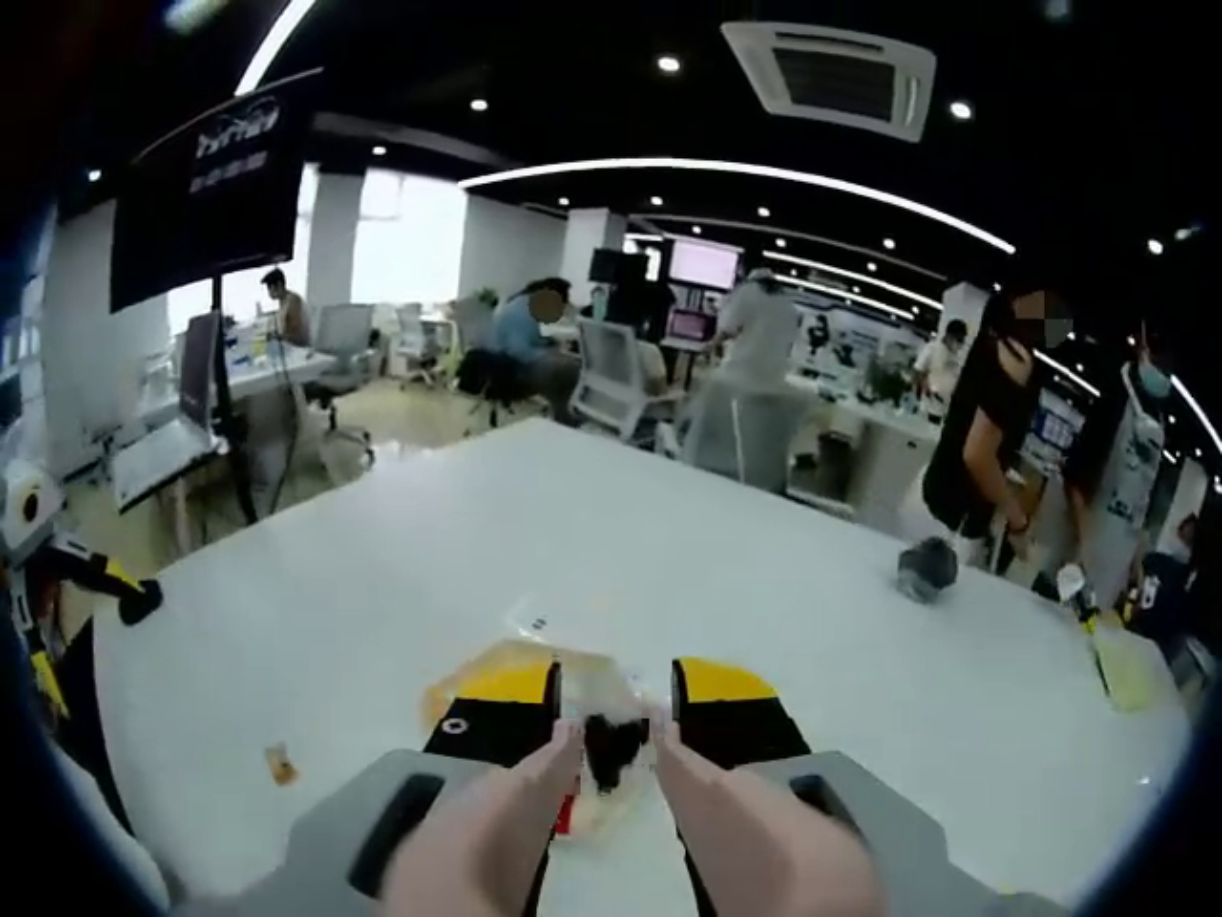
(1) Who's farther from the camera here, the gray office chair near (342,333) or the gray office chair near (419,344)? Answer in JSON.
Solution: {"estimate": "gray office chair near (419,344)"}
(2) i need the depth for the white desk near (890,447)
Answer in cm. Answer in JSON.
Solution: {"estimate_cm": 212.1}
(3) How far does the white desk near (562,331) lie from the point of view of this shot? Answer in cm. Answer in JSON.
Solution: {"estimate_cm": 364.7}
